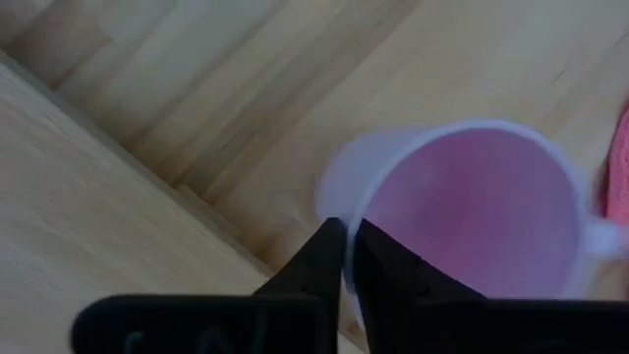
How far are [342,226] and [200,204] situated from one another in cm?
10.0

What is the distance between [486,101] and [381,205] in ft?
0.33

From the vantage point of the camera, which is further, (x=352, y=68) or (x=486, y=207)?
(x=352, y=68)

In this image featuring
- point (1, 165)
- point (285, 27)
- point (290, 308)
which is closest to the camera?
point (290, 308)

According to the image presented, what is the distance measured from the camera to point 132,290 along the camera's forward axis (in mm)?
128

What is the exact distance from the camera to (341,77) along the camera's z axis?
17.5 centimetres

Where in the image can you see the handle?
(604, 236)

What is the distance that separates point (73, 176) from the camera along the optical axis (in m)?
0.12

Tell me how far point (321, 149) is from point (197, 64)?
7.8 centimetres

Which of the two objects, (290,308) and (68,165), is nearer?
(290,308)

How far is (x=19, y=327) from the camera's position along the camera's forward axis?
12.2cm

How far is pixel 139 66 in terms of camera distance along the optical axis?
0.15 metres

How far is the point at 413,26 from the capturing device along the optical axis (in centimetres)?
17.9

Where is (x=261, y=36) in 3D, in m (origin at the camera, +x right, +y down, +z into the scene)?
(-0.028, -0.074, 0.163)

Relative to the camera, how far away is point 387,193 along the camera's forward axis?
17.1 cm

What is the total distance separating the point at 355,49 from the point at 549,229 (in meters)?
0.13

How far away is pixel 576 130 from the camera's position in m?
0.22

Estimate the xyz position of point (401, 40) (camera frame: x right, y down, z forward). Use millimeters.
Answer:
(48, -79, 179)
